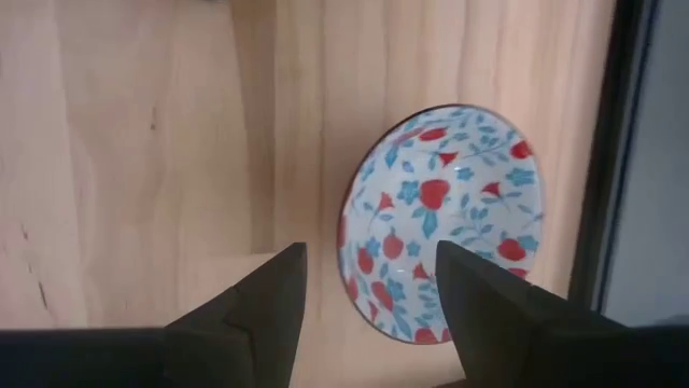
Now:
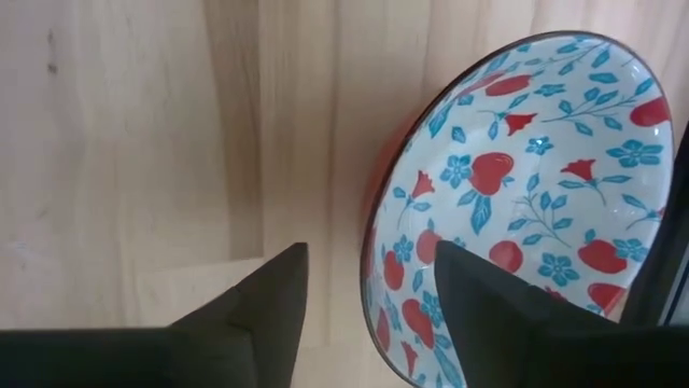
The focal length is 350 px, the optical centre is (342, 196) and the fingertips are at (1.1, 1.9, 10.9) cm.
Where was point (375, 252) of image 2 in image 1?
[351, 245]
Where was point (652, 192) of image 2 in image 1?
[534, 202]
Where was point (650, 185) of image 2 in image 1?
[532, 198]
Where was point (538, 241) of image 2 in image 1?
[472, 242]
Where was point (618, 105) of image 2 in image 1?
[501, 145]
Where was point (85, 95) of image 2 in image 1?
[169, 141]
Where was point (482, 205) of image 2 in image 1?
[430, 217]
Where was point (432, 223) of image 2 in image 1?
[393, 229]
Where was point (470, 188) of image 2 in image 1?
[420, 204]
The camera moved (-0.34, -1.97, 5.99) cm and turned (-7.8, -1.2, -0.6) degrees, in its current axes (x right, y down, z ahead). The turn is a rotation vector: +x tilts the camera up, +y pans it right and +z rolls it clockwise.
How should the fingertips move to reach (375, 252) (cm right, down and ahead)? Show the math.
In image 1: (351, 245)
Lens distortion: small
With the camera's turn undone = (351, 245) rotated by (7.8, 1.2, 0.6) degrees = (358, 197)
Parallax in y = 197 − 252 = -55 px
Pixels from centre = 197 − 196 = 1 px
Depth = (focal length × move down − pixels from centre × move ahead) ÷ parallax = (350 × (-1.97) − 1 × 5.99) ÷ (-55) = (-689.5 − 5.99) ÷ (-55) = -695.49 ÷ (-55) = 12.6 cm
Right of the camera = (x − centre x) × depth ÷ focal length = (375 − 342) × 12.6 ÷ 350 = 1.2 cm
Down from the camera = (y − centre y) × depth ÷ focal length = (252 − 196) × 12.6 ÷ 350 = 2.0 cm
Offset = (right, down, depth) − fingertips = (1.2, 2.0, 12.6) − (1.1, 1.9, 10.9) = (0.1, 0.1, 1.7) cm
Is that point where the fingertips would close? no
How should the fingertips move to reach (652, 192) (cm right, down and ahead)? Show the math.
In image 1: (534, 202)
Lens distortion: small
With the camera's turn undone = (534, 202) rotated by (7.8, 1.2, 0.6) degrees = (545, 156)
Parallax in x = 545 − 652 = -107 px
Pixels from centre = 545 − 342 = 203 px
Depth = (focal length × move right − pixels from centre × move ahead) ÷ parallax = (350 × (-0.34) − 203 × 5.99) ÷ (-107) = (-119 − 1215.97) ÷ (-107) = -1334.97 ÷ (-107) = 12.5 cm
Right of the camera = (x − centre x) × depth ÷ focal length = (652 − 342) × 12.5 ÷ 350 = 11.1 cm
Down from the camera = (y − centre y) × depth ÷ focal length = (192 − 196) × 12.5 ÷ 350 = -0.1 cm
Offset = (right, down, depth) − fingertips = (11.1, -0.1, 12.5) − (1.1, 1.9, 10.9) = (10.0, -2.0, 1.6) cm
Is that point where the fingertips would close? no
